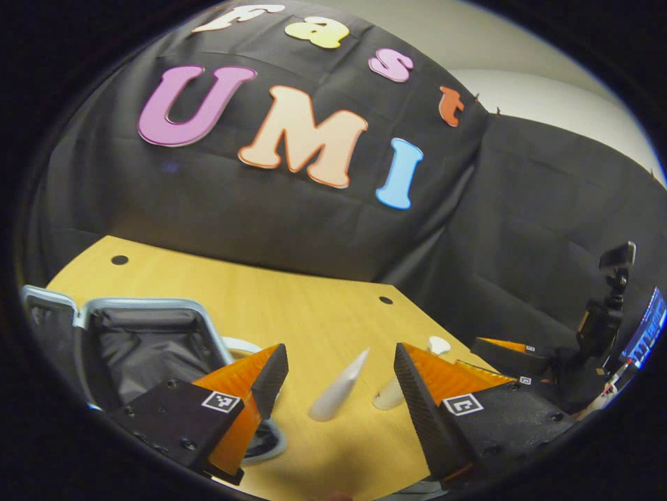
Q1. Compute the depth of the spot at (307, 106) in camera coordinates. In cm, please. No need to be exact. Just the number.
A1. 47

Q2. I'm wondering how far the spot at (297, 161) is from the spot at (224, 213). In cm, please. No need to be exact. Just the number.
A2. 25

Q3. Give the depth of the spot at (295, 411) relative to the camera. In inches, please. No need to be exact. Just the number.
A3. 9

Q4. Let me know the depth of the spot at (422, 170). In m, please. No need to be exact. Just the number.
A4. 0.70

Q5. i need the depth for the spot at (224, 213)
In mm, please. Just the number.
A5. 535

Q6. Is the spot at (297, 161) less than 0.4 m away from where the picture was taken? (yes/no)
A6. no

